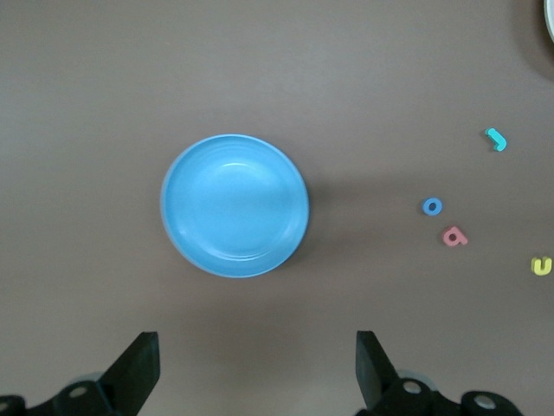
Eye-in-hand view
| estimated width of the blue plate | 196 mm. |
